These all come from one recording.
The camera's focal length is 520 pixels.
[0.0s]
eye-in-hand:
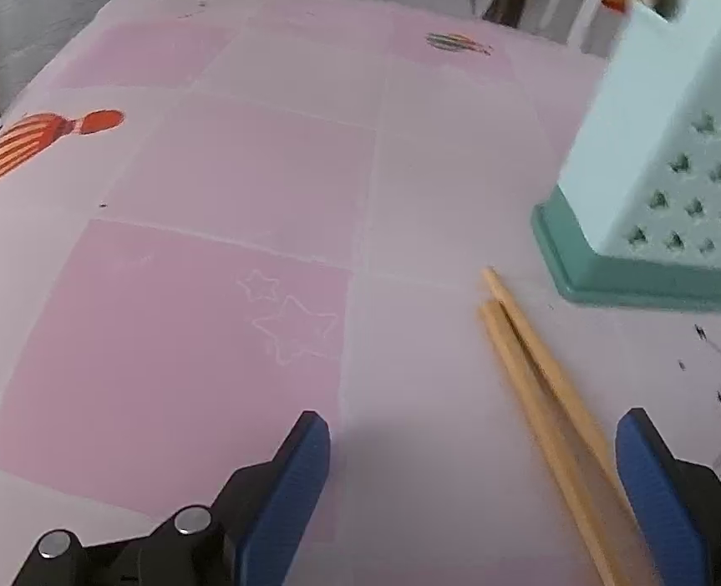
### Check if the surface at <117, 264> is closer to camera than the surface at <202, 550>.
No

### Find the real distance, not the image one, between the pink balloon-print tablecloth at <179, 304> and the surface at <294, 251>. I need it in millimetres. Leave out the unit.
45

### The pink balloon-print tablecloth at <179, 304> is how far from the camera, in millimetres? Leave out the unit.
154

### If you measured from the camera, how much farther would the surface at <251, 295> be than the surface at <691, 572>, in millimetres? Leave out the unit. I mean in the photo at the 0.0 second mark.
101

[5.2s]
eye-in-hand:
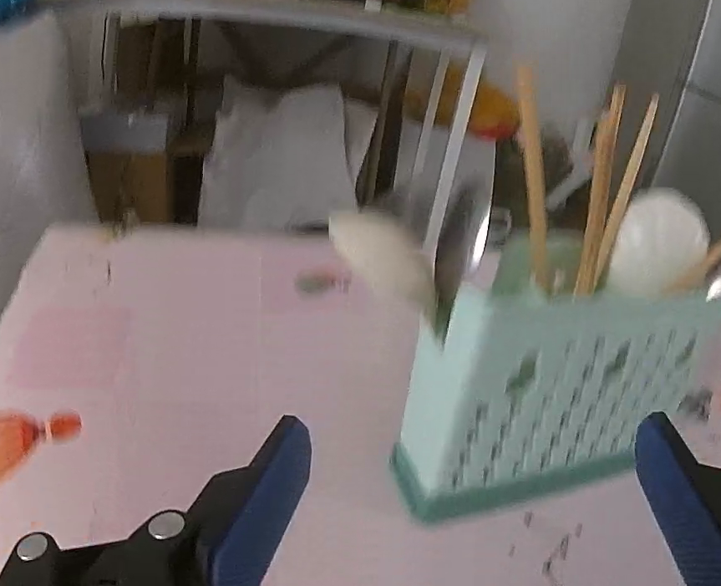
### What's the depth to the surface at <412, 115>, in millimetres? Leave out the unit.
1843

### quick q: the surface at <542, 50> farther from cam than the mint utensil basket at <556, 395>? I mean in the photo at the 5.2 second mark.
Yes

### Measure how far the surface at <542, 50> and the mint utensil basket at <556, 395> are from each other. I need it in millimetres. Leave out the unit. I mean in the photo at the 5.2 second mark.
2265

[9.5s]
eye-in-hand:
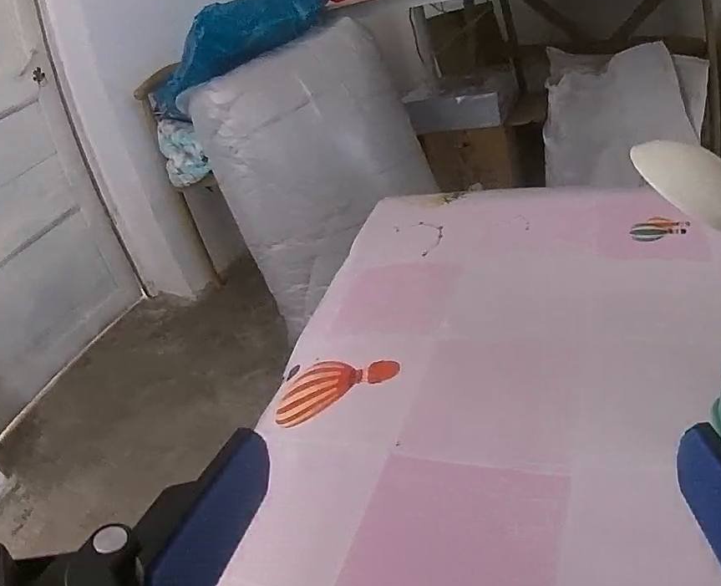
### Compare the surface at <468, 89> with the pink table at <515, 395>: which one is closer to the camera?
pink table at <515, 395>

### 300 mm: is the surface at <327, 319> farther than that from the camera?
Yes

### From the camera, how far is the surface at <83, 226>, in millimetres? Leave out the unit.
1555

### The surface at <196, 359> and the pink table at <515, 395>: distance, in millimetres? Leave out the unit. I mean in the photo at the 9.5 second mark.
1194

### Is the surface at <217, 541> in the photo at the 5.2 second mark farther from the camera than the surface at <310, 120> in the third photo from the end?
No

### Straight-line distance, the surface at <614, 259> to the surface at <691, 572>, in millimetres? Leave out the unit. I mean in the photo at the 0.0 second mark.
129

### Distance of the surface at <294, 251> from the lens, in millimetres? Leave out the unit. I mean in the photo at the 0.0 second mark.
177

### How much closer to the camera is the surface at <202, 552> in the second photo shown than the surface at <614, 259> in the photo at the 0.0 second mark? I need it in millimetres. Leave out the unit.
96

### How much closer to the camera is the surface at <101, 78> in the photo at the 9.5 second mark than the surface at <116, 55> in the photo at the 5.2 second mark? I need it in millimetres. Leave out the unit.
293

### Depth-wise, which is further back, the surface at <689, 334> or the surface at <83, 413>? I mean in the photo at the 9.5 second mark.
surface at <83, 413>

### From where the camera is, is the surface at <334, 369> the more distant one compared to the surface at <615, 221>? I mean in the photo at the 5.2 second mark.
Yes

